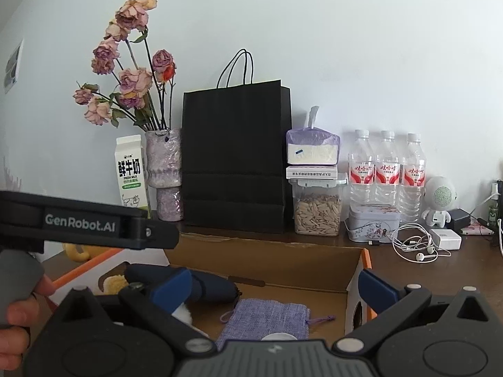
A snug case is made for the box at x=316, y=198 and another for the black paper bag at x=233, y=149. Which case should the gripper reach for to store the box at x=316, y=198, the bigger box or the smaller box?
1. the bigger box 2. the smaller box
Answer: 2.
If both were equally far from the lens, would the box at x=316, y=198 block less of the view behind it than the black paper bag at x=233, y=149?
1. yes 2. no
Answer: 1.
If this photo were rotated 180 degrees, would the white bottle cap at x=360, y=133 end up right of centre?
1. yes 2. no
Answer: 2.
